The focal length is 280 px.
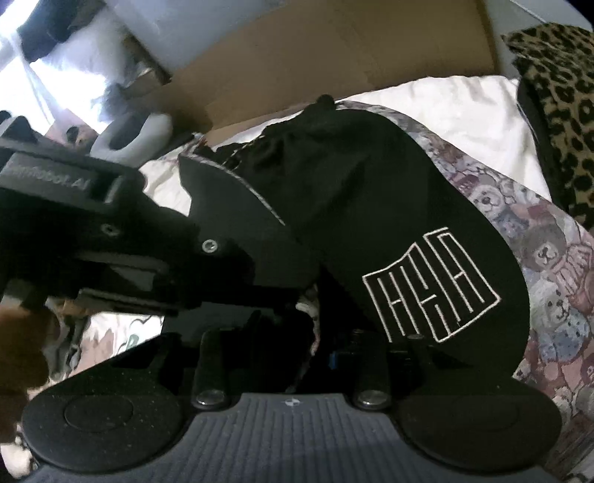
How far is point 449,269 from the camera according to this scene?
177 millimetres

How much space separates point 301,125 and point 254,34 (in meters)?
0.262

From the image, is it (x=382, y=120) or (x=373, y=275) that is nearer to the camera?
(x=373, y=275)

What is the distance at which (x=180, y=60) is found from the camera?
57.5 centimetres

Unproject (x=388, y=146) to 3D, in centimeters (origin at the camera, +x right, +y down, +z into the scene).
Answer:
(9.8, -11.3, 26.3)

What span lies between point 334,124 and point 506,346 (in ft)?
1.006

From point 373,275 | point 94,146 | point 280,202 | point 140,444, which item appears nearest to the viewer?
point 140,444

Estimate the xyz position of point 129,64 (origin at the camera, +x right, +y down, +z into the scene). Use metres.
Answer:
(-0.493, -0.567, 0.567)

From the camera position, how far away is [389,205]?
0.772 ft

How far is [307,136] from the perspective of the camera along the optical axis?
0.356 meters

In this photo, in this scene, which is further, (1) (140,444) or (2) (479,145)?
(2) (479,145)

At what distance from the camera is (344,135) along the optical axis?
1.010 ft

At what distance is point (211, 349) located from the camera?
7.9cm

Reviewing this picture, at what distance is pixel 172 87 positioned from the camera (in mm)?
632

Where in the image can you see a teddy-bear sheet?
(549, 267)

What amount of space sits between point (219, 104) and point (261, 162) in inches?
17.09

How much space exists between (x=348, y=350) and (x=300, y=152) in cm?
31.7

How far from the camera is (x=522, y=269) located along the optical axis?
139mm
